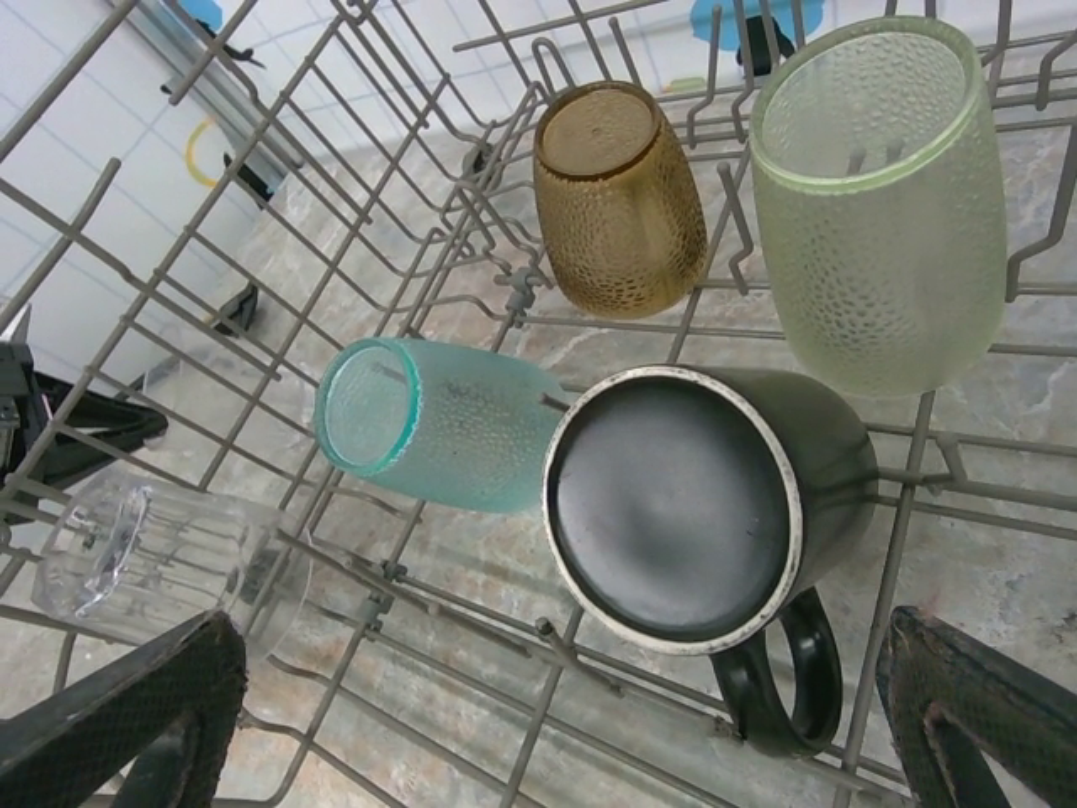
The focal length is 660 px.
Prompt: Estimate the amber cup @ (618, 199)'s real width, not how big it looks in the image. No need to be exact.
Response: 64 mm wide.

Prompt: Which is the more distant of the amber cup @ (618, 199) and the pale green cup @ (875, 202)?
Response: the amber cup

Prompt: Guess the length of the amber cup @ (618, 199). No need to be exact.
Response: Probably 98 mm.

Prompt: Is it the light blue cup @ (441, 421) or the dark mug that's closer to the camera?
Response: The dark mug is closest.

